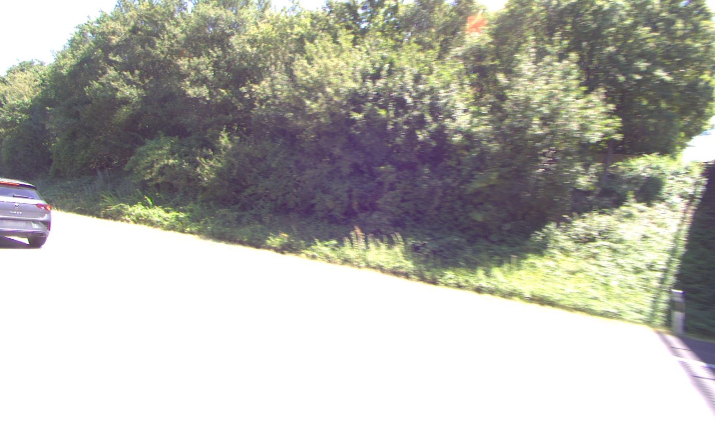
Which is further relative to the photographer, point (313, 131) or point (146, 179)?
point (146, 179)

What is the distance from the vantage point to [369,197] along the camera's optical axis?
1968 centimetres

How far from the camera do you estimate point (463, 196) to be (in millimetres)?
18184

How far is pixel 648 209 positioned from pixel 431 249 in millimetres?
9143

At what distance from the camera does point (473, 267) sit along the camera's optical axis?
1511cm

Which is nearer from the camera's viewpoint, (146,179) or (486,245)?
(486,245)

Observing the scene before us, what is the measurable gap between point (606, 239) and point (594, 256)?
904 mm

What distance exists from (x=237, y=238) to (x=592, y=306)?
14.9 m

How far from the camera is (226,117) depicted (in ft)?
84.7

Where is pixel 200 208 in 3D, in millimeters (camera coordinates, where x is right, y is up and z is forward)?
(-8856, 815, 23624)

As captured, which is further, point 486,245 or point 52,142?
point 52,142

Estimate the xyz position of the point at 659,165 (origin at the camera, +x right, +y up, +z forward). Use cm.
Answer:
(1458, 270, 2042)

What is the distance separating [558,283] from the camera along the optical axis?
44.9 ft

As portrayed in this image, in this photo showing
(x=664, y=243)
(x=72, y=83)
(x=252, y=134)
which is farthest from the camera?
(x=72, y=83)

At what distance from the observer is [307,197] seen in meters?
20.8

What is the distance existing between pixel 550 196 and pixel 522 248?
7.12 ft

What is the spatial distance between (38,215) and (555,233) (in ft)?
53.7

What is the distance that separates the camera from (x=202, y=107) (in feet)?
97.6

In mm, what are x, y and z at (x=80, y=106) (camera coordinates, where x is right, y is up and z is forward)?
(-22484, 9131, 33909)

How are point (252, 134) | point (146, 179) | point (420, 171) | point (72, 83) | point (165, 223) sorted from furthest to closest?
point (72, 83)
point (252, 134)
point (146, 179)
point (165, 223)
point (420, 171)

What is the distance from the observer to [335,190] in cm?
2026

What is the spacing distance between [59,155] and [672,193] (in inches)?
1671

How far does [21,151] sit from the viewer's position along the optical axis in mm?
37438
